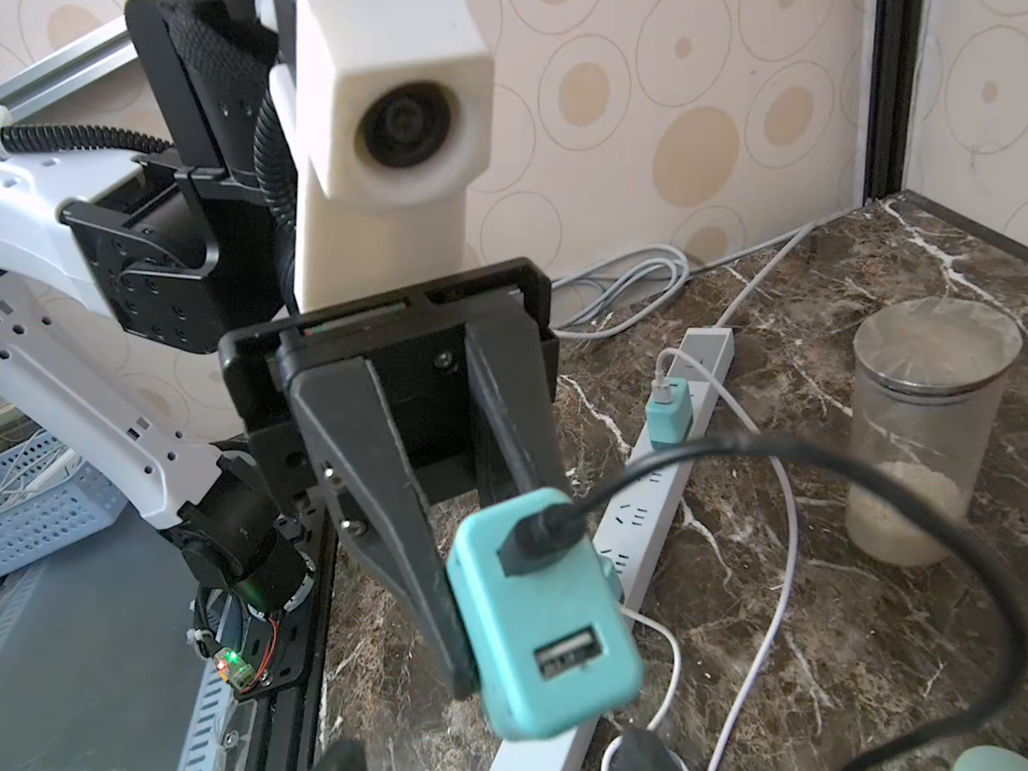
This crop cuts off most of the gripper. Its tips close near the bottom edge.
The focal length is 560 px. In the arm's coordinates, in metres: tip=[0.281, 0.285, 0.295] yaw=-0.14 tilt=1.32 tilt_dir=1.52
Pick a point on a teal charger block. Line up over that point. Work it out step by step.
Teal charger block: at (556, 653)
Where the gripper would land: below the picture
Offset right in the picture: about 0.013 m
Offset up in the picture: about 0.015 m
Picture right, in the arm's axes = (cos(yaw), sin(yaw)) = (cos(-0.14), sin(-0.14)) = (0.990, -0.140)
Picture up, in the arm's axes = (-sin(yaw), cos(yaw)) = (0.140, 0.990)
Move = offset right * picture right + offset up * picture up = 0.013 * (0.990, -0.140) + 0.015 * (0.140, 0.990) = (0.015, 0.013) m
New position = tip + move = (0.281, 0.285) + (0.015, 0.013) = (0.296, 0.298) m
Distance to move = sqrt(0.015^2 + 0.013^2) = 0.01985 m
Lined up before the move (within 0.02 m)? 0.01985 < 0.02, so yes
